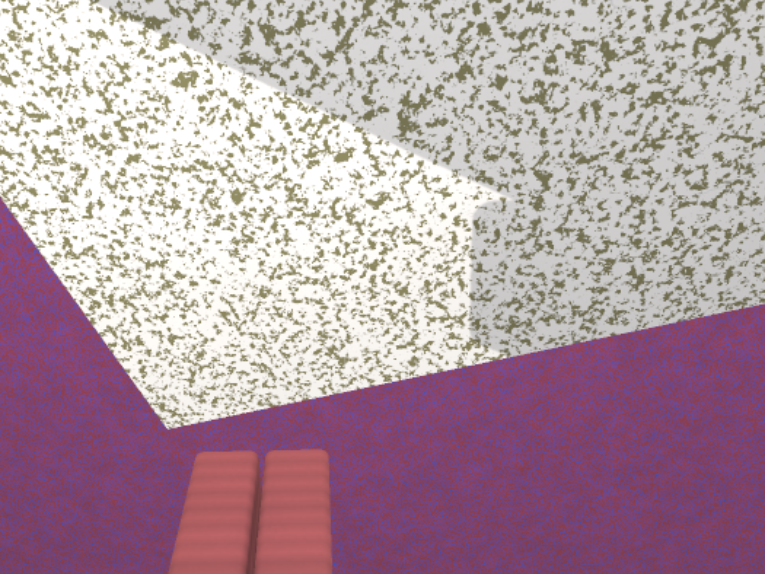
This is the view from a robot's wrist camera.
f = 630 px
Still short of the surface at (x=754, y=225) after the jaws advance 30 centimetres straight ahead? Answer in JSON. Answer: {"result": false}
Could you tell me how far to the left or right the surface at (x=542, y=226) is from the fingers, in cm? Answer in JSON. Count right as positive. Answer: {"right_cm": 11.1}
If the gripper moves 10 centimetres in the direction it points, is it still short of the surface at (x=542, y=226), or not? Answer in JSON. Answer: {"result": true}
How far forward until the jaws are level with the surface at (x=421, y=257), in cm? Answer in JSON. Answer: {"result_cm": 18.4}
